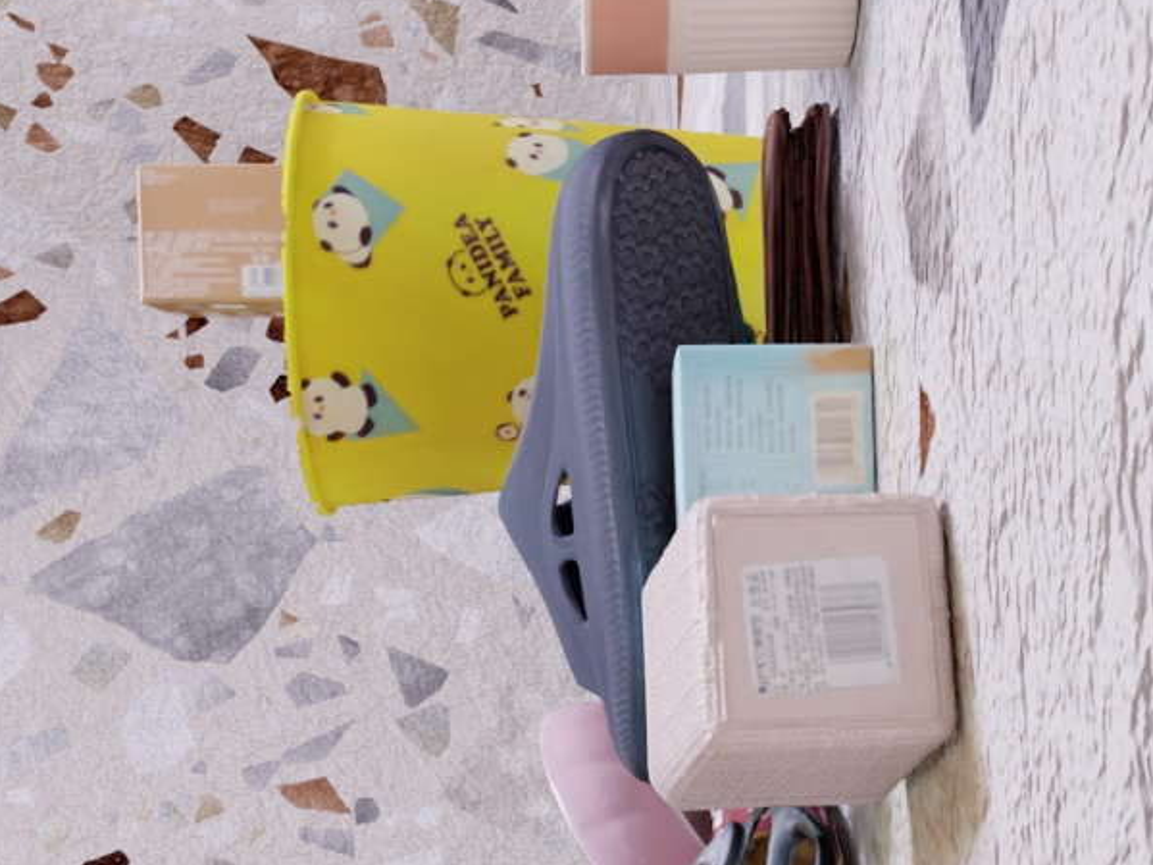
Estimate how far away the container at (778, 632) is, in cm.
57.4
